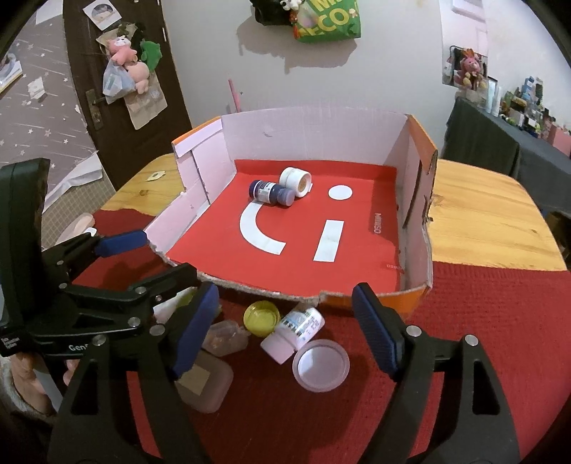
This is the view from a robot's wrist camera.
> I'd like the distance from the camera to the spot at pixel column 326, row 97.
around 1049 mm
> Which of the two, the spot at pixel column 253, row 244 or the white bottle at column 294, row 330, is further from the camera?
the spot at pixel column 253, row 244
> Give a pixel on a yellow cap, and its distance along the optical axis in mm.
column 261, row 316, 171 mm
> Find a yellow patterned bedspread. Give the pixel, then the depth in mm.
can't see any yellow patterned bedspread
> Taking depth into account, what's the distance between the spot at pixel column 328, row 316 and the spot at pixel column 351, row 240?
around 85 mm
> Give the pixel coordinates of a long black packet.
not in view
